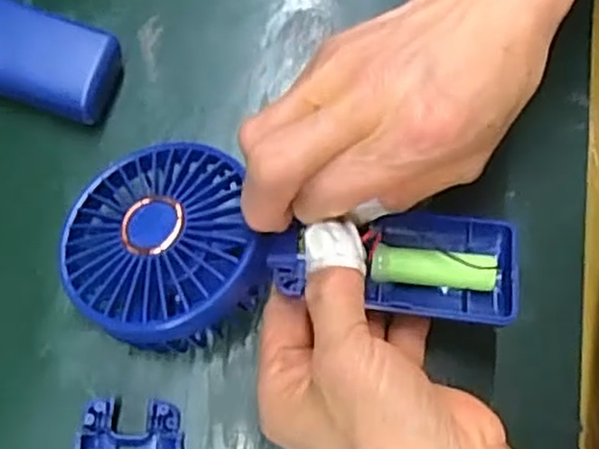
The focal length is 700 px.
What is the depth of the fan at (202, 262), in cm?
28.0
